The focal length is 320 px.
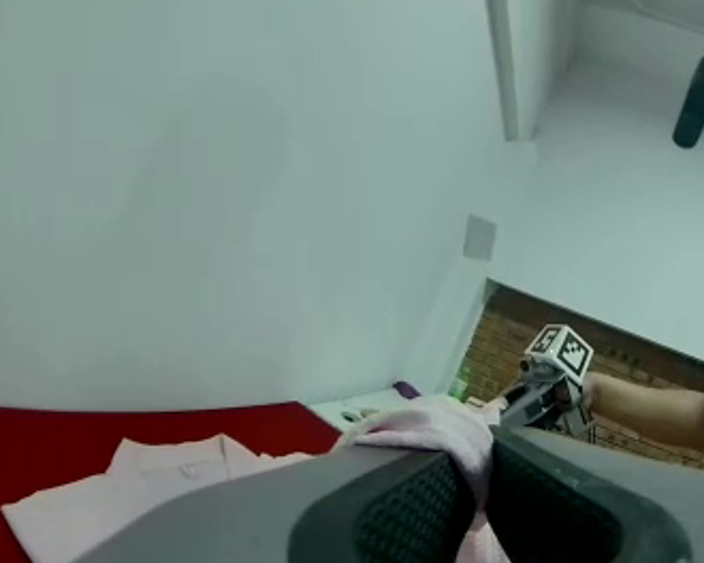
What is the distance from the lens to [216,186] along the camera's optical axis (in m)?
0.515

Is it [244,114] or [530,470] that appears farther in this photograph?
[244,114]

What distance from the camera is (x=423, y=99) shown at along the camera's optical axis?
2.657ft

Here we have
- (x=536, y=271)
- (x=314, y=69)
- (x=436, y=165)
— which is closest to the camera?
(x=314, y=69)

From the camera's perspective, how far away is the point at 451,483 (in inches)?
3.48

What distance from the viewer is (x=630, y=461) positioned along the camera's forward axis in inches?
2.21

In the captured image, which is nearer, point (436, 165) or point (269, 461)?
point (269, 461)

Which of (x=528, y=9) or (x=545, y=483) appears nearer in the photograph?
(x=545, y=483)

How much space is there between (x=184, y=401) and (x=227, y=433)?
0.317 feet

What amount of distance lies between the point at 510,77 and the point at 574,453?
141.9 cm

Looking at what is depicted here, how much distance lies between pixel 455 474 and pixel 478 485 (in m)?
0.010

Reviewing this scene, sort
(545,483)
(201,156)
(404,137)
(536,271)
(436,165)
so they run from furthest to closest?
1. (536,271)
2. (436,165)
3. (404,137)
4. (201,156)
5. (545,483)

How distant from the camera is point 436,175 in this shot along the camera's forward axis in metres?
1.040

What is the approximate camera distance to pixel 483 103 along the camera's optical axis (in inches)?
42.61

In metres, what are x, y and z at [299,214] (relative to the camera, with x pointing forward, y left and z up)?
(0.672, 0.107, 0.133)

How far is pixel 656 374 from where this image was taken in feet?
3.550

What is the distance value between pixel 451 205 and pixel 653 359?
4.213 ft

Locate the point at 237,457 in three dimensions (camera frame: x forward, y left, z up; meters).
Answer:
(0.523, 0.201, -0.283)

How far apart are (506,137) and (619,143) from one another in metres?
0.691

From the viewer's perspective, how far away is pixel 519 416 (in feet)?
1.201

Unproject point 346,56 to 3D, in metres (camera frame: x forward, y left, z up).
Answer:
(0.574, 0.037, 0.434)

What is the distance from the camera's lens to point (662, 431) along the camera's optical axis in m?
0.330

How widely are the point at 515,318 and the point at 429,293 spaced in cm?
54.1
